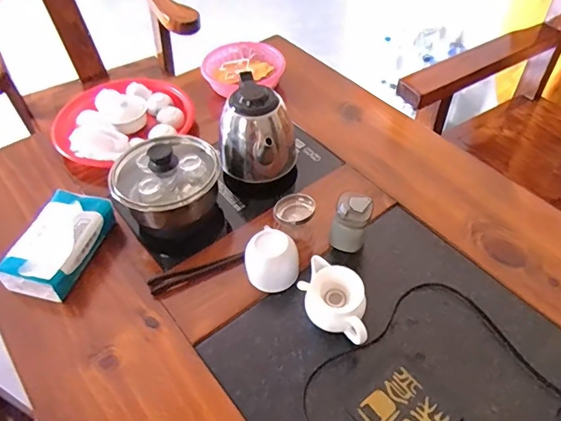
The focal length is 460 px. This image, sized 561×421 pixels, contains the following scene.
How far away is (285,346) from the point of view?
0.61 m

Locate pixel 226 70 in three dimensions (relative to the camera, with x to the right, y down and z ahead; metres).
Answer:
(-0.116, -0.300, 1.005)

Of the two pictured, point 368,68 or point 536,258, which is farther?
point 368,68

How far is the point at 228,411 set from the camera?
0.55m

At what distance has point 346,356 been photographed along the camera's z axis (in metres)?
0.60

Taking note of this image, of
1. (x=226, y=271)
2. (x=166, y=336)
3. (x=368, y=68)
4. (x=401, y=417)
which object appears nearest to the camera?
(x=401, y=417)

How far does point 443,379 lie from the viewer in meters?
0.57

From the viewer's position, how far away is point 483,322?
626 mm

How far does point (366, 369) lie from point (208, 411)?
0.20 m

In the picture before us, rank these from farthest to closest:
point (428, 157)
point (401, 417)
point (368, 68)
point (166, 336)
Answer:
point (368, 68), point (428, 157), point (166, 336), point (401, 417)

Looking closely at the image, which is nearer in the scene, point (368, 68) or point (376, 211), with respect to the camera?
point (376, 211)

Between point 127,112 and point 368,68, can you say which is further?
point 368,68

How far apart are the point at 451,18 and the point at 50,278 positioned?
1732 mm

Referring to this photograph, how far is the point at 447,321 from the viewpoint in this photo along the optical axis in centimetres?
62.8

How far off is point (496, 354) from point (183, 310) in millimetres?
429

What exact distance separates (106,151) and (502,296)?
686mm

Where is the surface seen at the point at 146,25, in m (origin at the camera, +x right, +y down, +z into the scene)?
(-0.477, -0.658, 1.678)

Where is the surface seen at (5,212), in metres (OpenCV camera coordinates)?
(-0.534, 0.004, 0.919)

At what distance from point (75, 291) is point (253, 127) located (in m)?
0.37

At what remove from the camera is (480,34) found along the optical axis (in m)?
1.76

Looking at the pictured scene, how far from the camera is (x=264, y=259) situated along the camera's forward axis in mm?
633

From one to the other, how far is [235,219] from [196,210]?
12.1cm

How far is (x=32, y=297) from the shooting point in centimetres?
66.6
